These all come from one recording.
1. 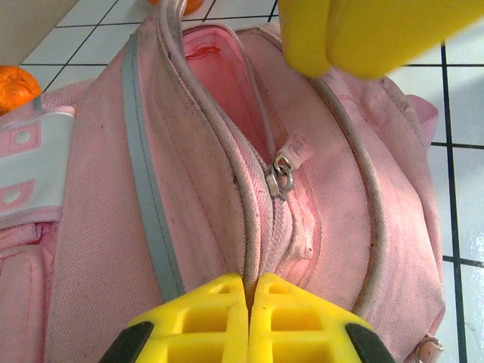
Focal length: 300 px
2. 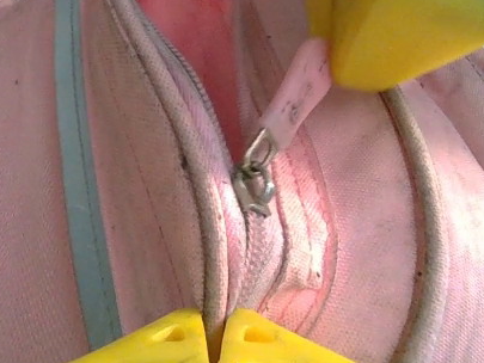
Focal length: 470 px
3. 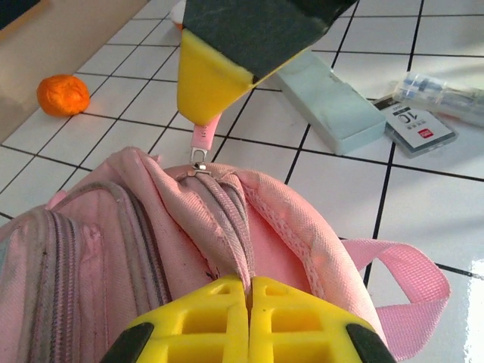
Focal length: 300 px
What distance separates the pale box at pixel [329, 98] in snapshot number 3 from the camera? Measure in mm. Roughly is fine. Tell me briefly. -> The pale box at pixel [329, 98] in snapshot number 3 sits 364 millimeters from the camera.
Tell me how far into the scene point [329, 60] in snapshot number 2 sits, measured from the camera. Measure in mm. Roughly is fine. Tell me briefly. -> Measured from the camera, point [329, 60] in snapshot number 2 is 116 millimeters away.
